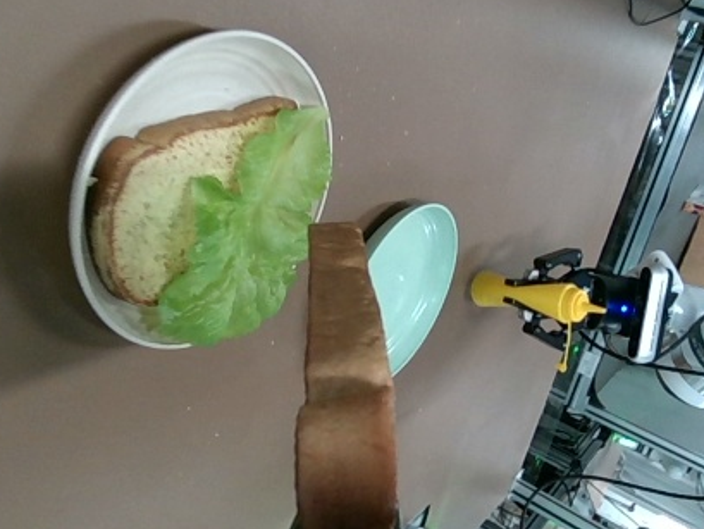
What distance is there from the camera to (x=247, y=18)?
40.9 centimetres

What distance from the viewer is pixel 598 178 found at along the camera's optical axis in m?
1.254

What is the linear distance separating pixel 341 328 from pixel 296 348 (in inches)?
18.34

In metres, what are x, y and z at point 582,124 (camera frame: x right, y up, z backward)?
(0.368, 0.222, -1.041)

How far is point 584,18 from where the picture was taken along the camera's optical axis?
878 millimetres

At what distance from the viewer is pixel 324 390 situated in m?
0.121

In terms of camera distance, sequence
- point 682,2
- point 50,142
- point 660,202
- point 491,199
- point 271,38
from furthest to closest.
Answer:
1. point 660,202
2. point 682,2
3. point 491,199
4. point 271,38
5. point 50,142

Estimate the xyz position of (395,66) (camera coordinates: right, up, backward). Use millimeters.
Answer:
(36, 166, -558)

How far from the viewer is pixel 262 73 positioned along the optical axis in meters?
0.425

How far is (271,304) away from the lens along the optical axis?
47.2cm

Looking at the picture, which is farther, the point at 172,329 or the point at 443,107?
the point at 443,107

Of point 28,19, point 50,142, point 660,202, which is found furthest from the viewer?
point 660,202

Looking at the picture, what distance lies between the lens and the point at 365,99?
541 mm

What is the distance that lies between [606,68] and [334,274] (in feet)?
3.333

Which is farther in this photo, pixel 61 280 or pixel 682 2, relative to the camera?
pixel 682 2

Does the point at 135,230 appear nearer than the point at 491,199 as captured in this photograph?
Yes

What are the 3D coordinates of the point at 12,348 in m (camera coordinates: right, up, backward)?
(-0.182, -0.045, -0.368)

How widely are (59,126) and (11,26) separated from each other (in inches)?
2.07

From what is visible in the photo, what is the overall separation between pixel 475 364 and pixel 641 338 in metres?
0.314

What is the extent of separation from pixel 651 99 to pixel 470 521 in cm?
99.0

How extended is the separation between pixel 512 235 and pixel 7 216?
0.747 meters

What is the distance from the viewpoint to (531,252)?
1070 mm

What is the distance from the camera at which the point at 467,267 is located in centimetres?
86.8
